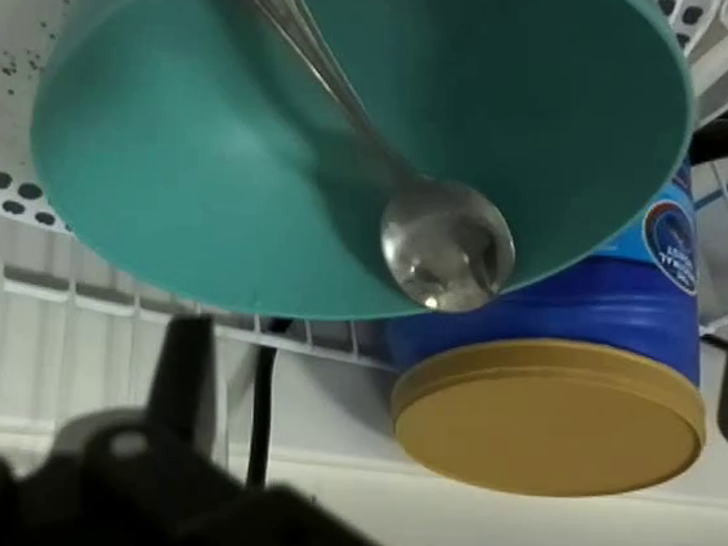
what is distance between pixel (x=102, y=92) and the teal bowl @ (x=179, y=179)
Tell me briefly. -> I get 1.9 inches.
So how far away from us is the teal bowl @ (x=179, y=179) in this picture? Tell me briefly. -> Approximately 12.1 inches.
hey which is further back, pixel (x=90, y=281) or pixel (x=102, y=92)
Tell me briefly. -> Pixel (x=90, y=281) is further.
What's the depth of the silver spoon @ (x=344, y=88) in this frame? Tell me briefly. -> It's 11.0 inches away.
